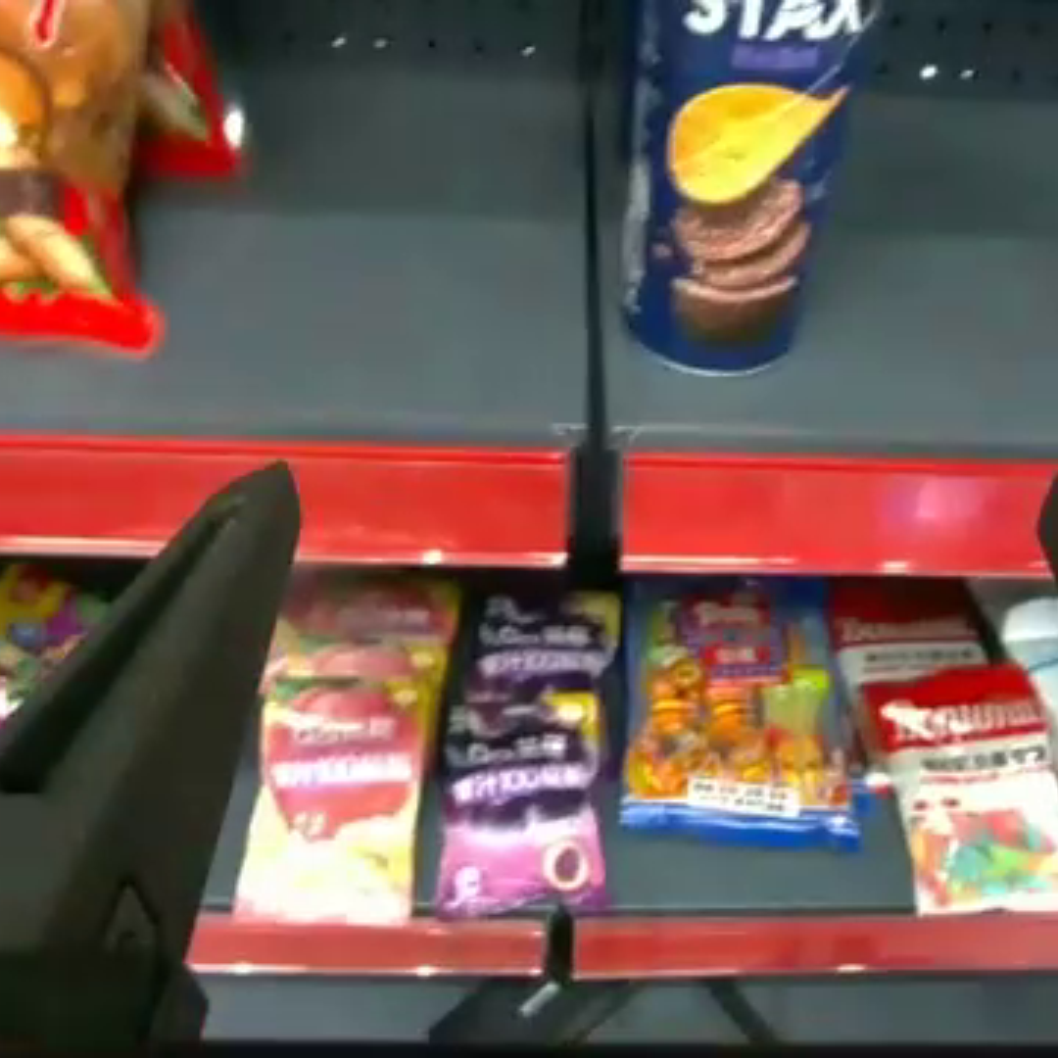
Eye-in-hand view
How wide is the packets from the gripper's point of view? Measure in cm. Tell me briefly.
The real-world width of the packets is close to 12.0 centimeters.
